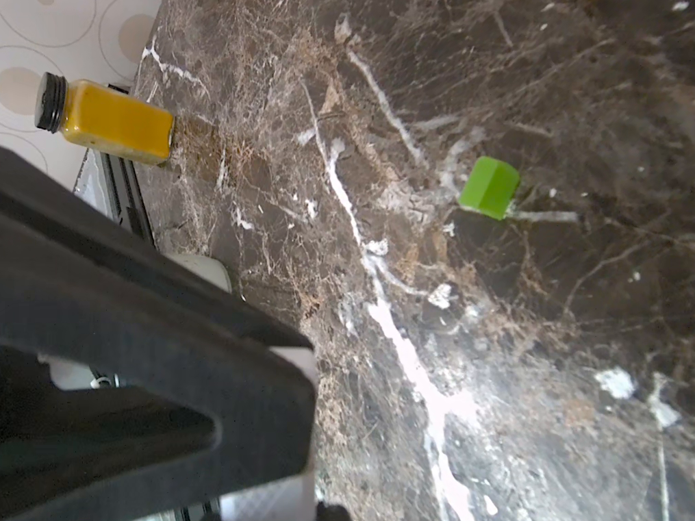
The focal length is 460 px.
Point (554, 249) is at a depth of 16.8cm.
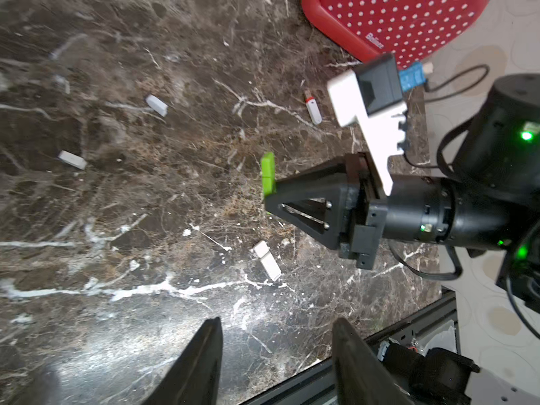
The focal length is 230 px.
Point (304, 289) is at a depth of 36.2cm.
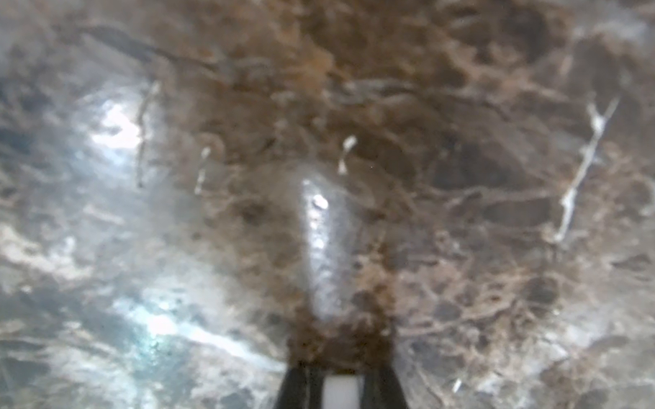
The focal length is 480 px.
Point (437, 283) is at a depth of 8.7cm.
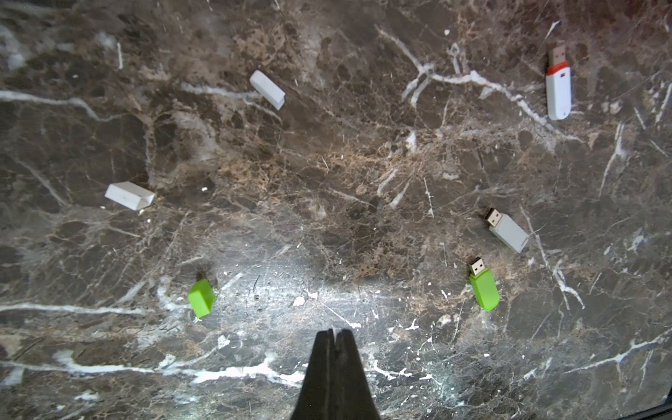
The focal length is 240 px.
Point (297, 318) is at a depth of 19.0cm.
